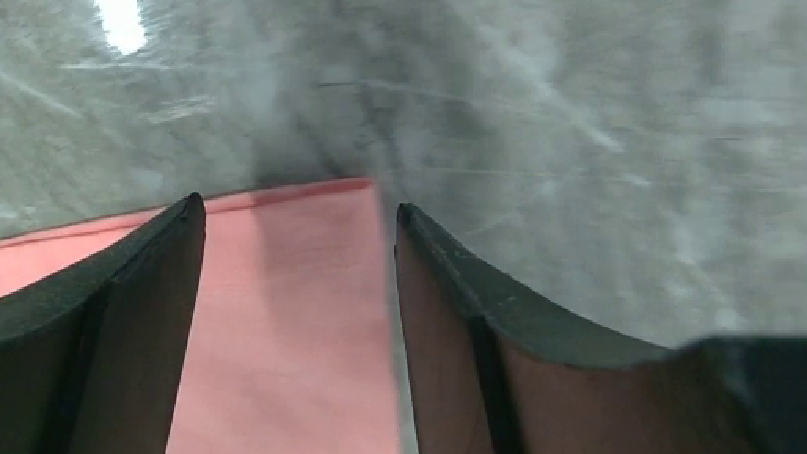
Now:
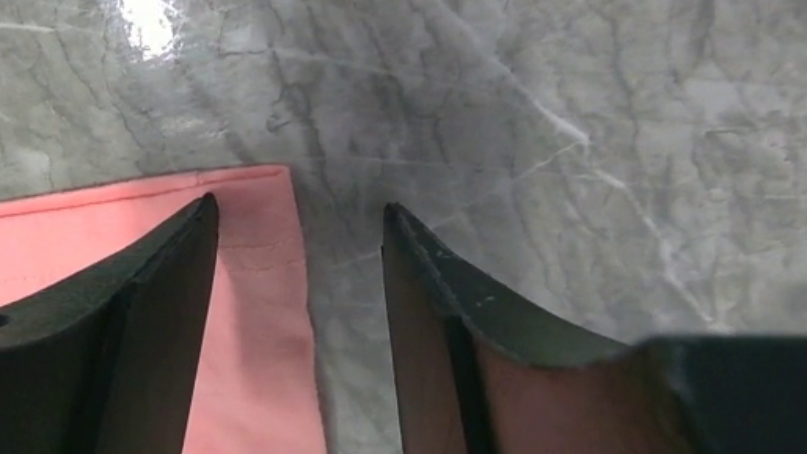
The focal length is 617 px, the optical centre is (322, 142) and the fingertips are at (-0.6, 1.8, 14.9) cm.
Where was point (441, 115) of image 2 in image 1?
[500, 132]
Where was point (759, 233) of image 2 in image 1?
[757, 220]
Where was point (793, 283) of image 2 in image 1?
[782, 259]
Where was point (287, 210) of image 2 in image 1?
[371, 216]
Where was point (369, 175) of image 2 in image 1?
[440, 182]
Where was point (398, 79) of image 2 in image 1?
[465, 103]
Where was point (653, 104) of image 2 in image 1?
[672, 118]
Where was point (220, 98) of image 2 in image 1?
[315, 122]
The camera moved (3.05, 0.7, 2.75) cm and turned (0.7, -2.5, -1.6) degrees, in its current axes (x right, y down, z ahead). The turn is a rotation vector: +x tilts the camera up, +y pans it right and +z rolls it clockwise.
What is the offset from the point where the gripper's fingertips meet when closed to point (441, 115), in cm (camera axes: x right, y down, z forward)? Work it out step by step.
In image 1: (500, 132)
Lens distortion: small
Corrected for the turn = (500, 132) rotated by (-0.7, 2.5, 1.6) degrees = (530, 145)
Parallax in x = 530 − 441 = 89 px
Pixels from centre = 530 − 322 = 208 px
Depth = (focal length × move right − pixels from centre × move ahead) / parallax = (617 × 3.05 − 208 × 2.75) / 89 = (1881.85 − 572) / 89 = 1309.85 / 89 = 14.7 cm
Right of the camera = (x − centre x) × depth / focal length = (441 − 322) × 14.7 / 617 = 2.8 cm
Down from the camera = (y − centre y) × depth / focal length = (115 − 142) × 14.7 / 617 = -0.6 cm
Offset = (right, down, depth) − fingertips = (2.8, -0.6, 14.7) − (-0.6, 1.8, 14.9) = (3.4, -2.4, -0.2) cm
If I closed now, would that point be between the fingertips? no
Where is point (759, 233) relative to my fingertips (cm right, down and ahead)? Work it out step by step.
In image 1: (757, 220)
Lens distortion: small
Corrected for the turn = (757, 220) rotated by (-0.7, 2.5, 1.6) degrees = (797, 243)
Parallax in x = 797 − 759 = 38 px
Pixels from centre = 797 − 322 = 475 px
Depth = (focal length × move right − pixels from centre × move ahead) / parallax = (617 × 3.05 − 475 × 2.75) / 38 = (1881.85 − 1306.25) / 38 = 575.6 / 38 = 15.1 cm
Right of the camera ≈ 10.9 cm
Down from the camera ≈ 2.2 cm
Offset = (right, down, depth) − fingertips = (10.9, 2.2, 15.1) − (-0.6, 1.8, 14.9) = (11.5, 0.4, 0.2) cm
If I closed now, would that point be between the fingertips? no
